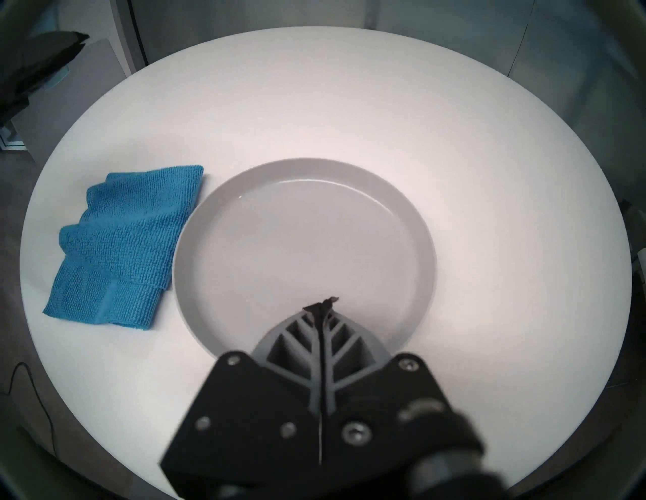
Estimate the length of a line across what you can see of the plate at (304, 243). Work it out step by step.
Physical span ≈ 18.8 cm
Opposite edges: (174, 259), (435, 252)
Apparent span = √((435 − 174)² + (259 − 252)²) = 261 px
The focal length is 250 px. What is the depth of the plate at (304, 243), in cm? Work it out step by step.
Depth = focal length × physical span / apparent span = 250 × 18.8 / 261 = 18.0 cm
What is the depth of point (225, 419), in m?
0.06
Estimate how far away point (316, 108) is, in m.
0.31
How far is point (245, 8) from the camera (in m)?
0.68
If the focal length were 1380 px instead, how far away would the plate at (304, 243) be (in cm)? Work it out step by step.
Depth = focal length × physical span / apparent span = 1380 × 18.8 / 261 = 99.4 cm
